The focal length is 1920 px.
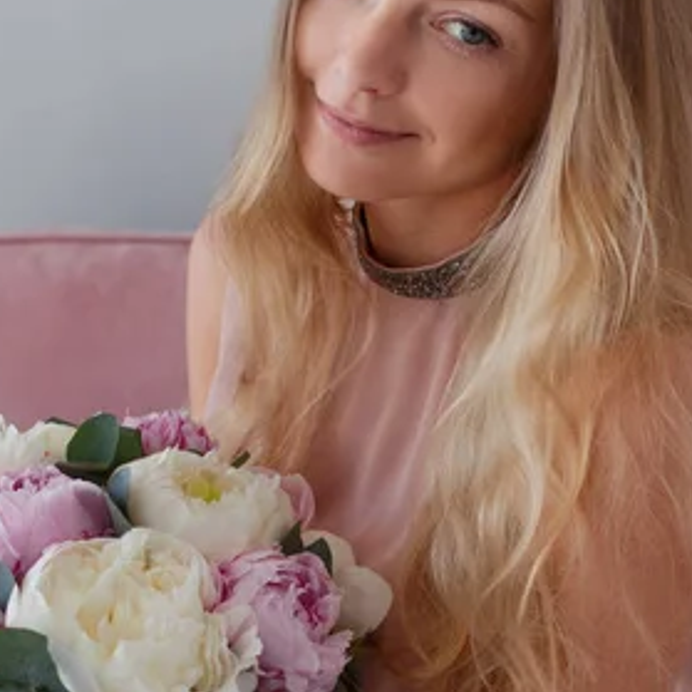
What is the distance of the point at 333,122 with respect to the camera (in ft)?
4.33

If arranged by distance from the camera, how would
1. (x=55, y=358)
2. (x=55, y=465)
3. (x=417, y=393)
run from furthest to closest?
(x=55, y=358), (x=417, y=393), (x=55, y=465)

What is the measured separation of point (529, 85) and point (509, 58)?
3 centimetres

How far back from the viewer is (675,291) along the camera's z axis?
1.30 m

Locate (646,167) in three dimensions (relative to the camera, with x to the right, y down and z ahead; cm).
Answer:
(20, -12, 128)

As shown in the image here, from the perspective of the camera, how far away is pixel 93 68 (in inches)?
79.8

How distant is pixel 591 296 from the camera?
50.1 inches

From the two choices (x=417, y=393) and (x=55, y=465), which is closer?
(x=55, y=465)

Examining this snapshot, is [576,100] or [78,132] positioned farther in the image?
[78,132]

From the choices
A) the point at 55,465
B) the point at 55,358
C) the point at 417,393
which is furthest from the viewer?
the point at 55,358

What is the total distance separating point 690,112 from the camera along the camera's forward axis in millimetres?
1301

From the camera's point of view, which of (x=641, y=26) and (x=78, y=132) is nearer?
(x=641, y=26)

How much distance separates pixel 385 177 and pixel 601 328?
18cm

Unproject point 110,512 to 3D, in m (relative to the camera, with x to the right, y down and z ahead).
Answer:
(-0.13, 0.09, 1.06)

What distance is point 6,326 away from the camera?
1.78m

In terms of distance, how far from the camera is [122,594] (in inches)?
38.7

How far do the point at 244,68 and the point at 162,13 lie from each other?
10 cm

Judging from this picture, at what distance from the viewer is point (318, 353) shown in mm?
1461

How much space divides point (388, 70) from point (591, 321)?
0.70 ft

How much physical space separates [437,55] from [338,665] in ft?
1.44

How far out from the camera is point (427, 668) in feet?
4.23

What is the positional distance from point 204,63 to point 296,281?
58cm

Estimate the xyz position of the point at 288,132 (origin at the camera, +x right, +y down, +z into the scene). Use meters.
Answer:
(-0.04, -0.16, 1.47)
